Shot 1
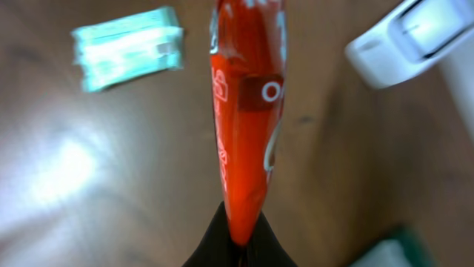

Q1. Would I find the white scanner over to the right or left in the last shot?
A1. right

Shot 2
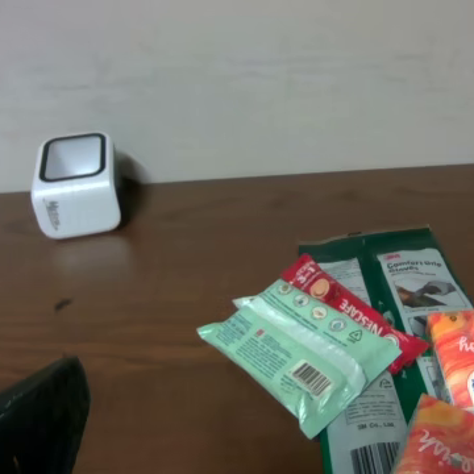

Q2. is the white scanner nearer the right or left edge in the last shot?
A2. left

